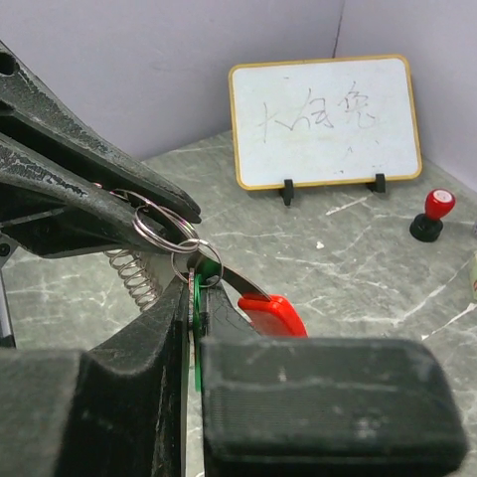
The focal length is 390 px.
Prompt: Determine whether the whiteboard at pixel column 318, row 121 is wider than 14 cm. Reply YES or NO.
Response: YES

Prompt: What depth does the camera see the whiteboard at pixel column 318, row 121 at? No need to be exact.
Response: About 63 cm

